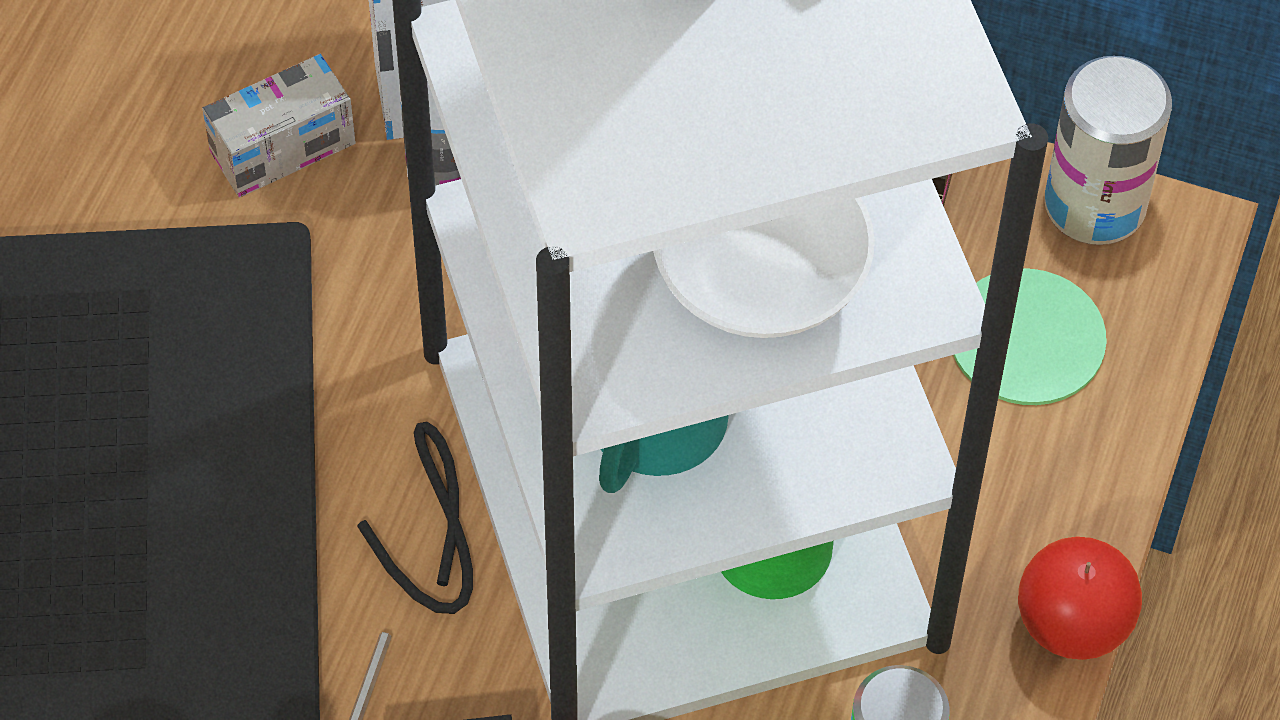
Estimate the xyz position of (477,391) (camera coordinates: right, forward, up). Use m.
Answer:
(-0.100, 2.122, -0.019)

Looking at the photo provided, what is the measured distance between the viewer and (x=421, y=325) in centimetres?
211.8

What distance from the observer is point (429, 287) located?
207.0 centimetres

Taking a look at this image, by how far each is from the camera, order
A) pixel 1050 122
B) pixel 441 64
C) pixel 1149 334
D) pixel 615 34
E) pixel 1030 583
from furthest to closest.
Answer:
1. pixel 1050 122
2. pixel 1149 334
3. pixel 1030 583
4. pixel 441 64
5. pixel 615 34

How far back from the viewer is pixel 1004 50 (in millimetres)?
2455

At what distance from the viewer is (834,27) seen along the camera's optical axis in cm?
162.8

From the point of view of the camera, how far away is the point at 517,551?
2.065m

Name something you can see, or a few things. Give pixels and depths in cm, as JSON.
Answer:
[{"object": "can", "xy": [1107, 149], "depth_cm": 210.2}]

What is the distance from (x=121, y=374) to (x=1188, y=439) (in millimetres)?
1022

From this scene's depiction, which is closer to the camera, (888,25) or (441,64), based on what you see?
(888,25)

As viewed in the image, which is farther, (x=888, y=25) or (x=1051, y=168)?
(x=1051, y=168)

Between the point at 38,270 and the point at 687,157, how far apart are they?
704 mm

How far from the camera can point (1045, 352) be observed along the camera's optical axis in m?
2.151

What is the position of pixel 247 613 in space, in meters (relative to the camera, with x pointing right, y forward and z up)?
(-0.233, 2.044, -0.151)

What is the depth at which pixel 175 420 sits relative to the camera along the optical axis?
211.2cm

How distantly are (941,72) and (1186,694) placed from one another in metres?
1.383

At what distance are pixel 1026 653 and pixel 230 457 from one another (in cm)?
49.6

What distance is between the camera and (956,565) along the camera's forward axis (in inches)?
76.76
